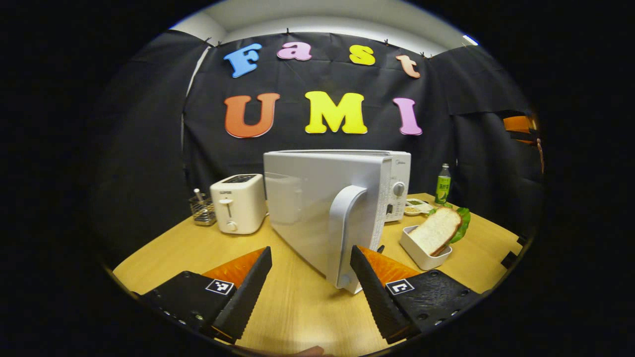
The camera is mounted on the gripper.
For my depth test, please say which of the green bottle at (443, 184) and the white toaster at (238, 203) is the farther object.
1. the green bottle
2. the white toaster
1. the green bottle
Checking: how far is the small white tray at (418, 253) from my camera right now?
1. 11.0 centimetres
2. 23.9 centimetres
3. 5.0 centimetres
2. 23.9 centimetres
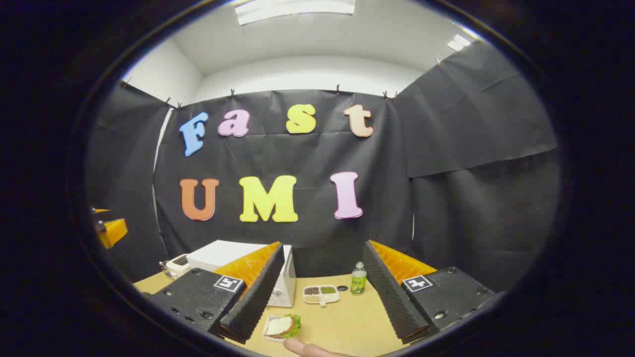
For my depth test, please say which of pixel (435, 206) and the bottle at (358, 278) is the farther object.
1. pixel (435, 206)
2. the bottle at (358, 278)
1. pixel (435, 206)
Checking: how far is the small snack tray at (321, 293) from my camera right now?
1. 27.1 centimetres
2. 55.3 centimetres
2. 55.3 centimetres
